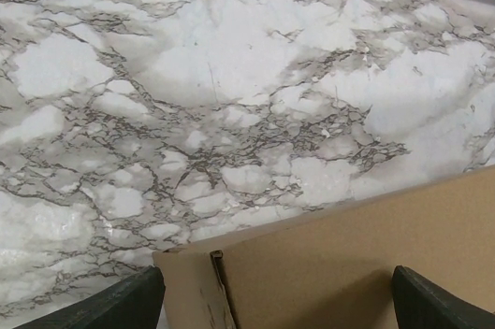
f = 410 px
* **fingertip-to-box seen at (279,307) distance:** 0.9 inches
